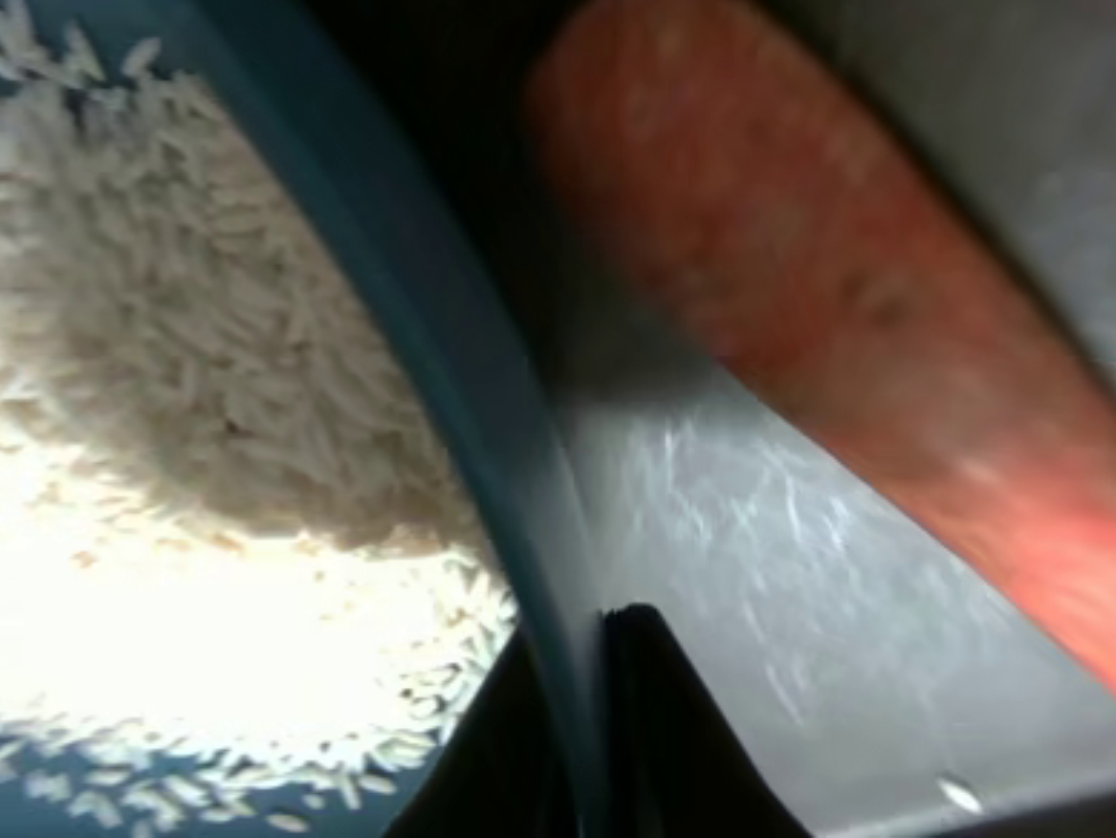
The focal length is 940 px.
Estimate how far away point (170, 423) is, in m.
0.121
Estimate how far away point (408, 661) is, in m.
0.128
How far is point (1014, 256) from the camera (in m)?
0.110
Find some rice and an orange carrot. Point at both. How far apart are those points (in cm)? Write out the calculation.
Rice: pixel (87, 532), depth ≈ 13.0 cm
Orange carrot: pixel (735, 182), depth ≈ 9.8 cm
Difference in the image plane ≈ 9.6 cm
Depth difference = 13.0 - 9.8 = 3.2 cm
Total distance = √(difference in the image plane² + depth difference²) = √(9.6² + 3.2²) = 10.1 cm
